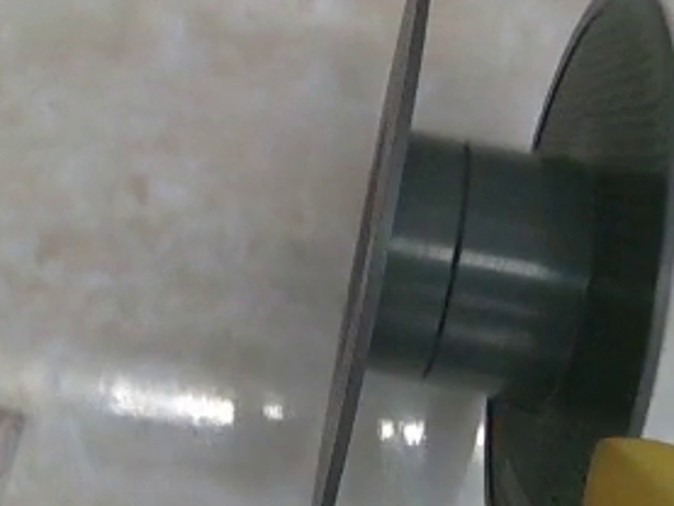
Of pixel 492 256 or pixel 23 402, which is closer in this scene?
pixel 492 256

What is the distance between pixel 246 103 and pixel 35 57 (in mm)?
102

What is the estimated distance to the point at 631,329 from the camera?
0.779ft

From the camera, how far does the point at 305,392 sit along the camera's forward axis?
41.4 centimetres

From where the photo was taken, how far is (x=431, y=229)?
0.935 feet

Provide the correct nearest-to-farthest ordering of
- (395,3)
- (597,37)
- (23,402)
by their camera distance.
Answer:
(597,37) → (23,402) → (395,3)

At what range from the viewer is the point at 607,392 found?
250 mm

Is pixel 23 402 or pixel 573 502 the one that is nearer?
pixel 573 502

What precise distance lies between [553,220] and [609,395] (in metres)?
0.060

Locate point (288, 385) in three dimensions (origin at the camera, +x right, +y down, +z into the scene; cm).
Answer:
(-2.1, 5.5, 41.4)

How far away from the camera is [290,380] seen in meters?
0.414

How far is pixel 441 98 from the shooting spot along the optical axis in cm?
43.2

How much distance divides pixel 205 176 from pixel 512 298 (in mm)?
183

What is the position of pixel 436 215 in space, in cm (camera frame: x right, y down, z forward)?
(2.9, -1.2, 28.6)

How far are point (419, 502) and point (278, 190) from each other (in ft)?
0.467

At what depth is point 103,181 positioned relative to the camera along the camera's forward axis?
42.3 cm

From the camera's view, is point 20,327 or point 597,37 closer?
point 597,37

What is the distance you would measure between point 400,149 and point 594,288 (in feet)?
0.279

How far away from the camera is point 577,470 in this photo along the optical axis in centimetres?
26.2

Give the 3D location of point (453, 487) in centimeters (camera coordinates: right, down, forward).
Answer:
(4.7, 9.5, 41.0)

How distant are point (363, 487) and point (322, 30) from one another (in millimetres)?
200

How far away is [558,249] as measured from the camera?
0.285m

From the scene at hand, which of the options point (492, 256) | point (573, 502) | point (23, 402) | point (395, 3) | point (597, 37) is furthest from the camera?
point (395, 3)
